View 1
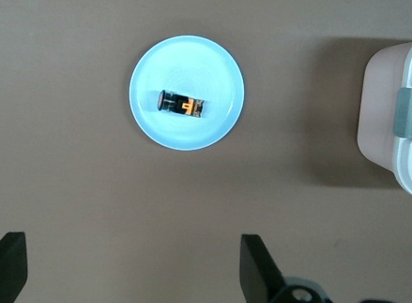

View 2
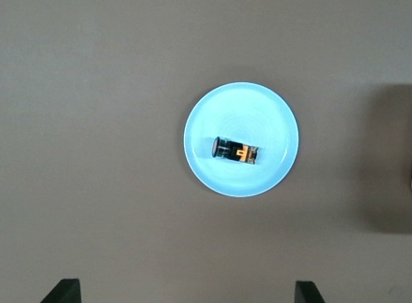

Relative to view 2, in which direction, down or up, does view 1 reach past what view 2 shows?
Down
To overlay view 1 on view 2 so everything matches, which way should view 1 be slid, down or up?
Down
